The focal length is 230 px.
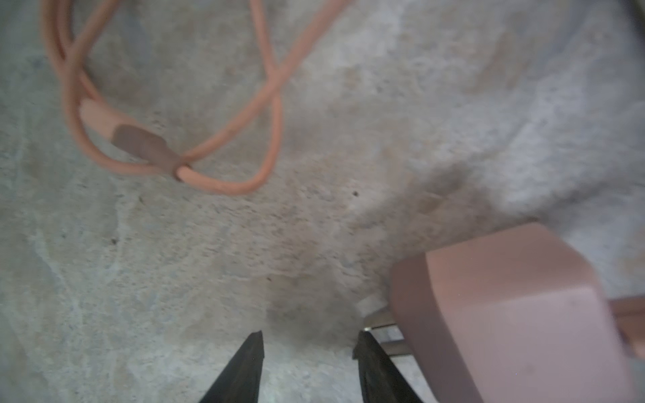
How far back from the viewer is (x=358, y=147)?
81mm

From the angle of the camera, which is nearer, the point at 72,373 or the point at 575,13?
the point at 575,13

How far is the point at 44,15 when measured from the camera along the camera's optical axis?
0.081 metres

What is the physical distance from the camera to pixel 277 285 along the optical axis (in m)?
0.098

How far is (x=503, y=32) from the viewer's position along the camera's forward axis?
0.224ft

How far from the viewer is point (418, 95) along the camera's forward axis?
0.246ft

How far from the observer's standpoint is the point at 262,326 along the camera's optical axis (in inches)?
4.09

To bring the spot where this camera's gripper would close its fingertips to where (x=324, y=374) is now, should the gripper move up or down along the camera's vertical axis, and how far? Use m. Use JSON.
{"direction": "down", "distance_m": 0.019}

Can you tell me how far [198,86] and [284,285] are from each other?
0.263ft

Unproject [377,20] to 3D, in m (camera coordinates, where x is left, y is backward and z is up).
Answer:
(-0.021, -0.072, 0.057)

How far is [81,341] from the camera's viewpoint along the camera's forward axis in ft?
0.398

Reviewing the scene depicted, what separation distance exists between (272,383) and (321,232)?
0.253 feet

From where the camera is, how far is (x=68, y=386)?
0.431 ft

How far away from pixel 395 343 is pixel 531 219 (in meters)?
0.067

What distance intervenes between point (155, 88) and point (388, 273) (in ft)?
0.368

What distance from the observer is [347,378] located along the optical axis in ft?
0.342

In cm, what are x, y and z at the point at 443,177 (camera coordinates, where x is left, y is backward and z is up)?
(-4.7, -8.0, 1.2)

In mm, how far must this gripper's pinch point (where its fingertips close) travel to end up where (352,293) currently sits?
26

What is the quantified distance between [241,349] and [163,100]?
3.61 inches

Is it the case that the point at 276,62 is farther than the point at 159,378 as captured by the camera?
No

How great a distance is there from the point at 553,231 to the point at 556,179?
0.017 metres

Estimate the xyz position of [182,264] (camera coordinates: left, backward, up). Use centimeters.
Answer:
(5.8, -10.2, -2.1)

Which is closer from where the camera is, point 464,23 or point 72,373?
point 464,23

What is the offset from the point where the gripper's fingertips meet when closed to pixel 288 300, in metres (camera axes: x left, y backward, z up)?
(0.010, -0.005, 0.016)

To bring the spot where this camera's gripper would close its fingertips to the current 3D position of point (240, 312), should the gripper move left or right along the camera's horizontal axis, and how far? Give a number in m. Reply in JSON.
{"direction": "left", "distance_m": 0.032}
